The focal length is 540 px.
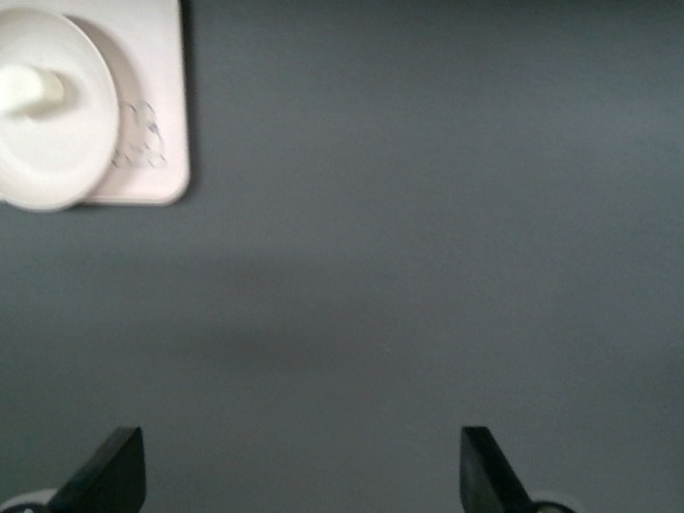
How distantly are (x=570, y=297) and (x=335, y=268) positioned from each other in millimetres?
219

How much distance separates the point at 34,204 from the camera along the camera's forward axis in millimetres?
557

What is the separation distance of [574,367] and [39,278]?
0.564m

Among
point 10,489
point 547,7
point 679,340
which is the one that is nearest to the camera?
point 547,7

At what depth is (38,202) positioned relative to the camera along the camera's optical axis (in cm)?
55.6

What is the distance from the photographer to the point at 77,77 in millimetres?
531

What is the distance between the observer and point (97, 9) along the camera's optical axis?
516 mm

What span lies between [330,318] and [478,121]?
23.2cm

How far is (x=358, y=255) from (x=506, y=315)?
0.493ft

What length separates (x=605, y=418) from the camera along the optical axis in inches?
20.33

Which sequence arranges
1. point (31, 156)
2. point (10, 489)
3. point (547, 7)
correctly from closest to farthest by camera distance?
point (547, 7) < point (31, 156) < point (10, 489)

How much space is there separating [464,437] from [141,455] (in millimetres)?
90

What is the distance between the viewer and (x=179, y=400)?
588 millimetres

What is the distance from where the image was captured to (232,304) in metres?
0.555

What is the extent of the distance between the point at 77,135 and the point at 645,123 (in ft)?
1.751

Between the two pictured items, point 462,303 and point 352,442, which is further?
point 352,442

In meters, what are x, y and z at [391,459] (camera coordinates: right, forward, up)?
(0.051, 0.561, -0.211)

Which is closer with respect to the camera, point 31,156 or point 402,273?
point 402,273

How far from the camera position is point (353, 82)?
491mm

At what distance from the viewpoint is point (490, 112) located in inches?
18.79

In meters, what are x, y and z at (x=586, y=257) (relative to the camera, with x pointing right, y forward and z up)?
(0.219, 0.489, -0.001)

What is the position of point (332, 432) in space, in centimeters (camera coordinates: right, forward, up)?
(-1.0, 56.6, -18.5)

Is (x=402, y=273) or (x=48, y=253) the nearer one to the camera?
(x=402, y=273)
